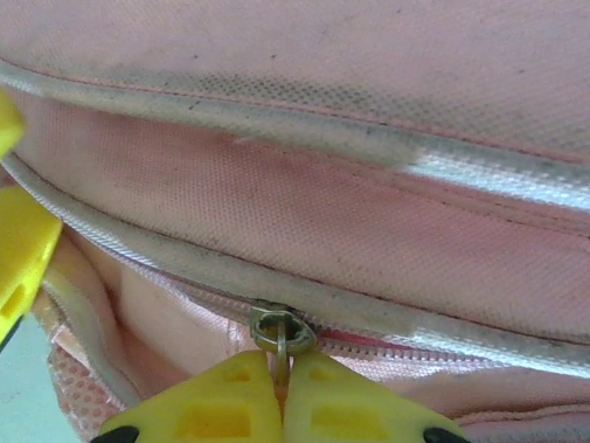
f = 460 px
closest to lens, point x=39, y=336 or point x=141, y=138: point x=141, y=138
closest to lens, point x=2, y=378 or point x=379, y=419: point x=379, y=419
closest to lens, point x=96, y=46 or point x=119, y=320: point x=96, y=46
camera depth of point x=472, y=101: 75mm
